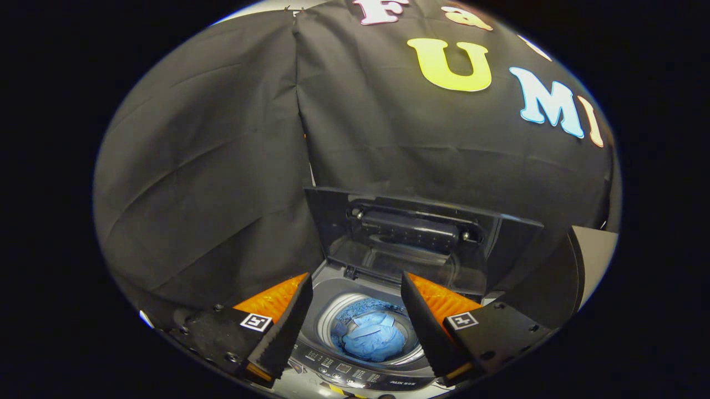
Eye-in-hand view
[request] Compute the depth of the black cloth wall seen at <211, 166> in camera coordinates. In centimetres, please.
[reply] Roughly 44.4 cm.
[request] Estimate how far from the lens point <231, 209> is. In centimetres, please.
[reply] Roughly 55.1 cm.
[request] Please tell me the depth of point <335, 277> as seen from the camera. In centimetres, please.
[reply] Roughly 38.8 cm.
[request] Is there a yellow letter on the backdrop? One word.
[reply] Yes
[request] When you look at this picture and think about how far things are from the camera, which would you say is nearer, the washer seen at <332, 288> or point <359, 152>?
[reply] The washer seen at <332, 288>.
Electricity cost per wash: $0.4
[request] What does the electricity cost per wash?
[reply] The electricity costs $0.4 per wash.
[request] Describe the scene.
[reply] A fisheye view shows two gripper fingers with orange parts and black-and-white markers reaching toward an open top-loading machine with blue fabric inside. Behind it hangs a black cloth backdrop with colourful letters at the upper right.
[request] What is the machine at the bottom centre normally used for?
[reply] Washing clothes
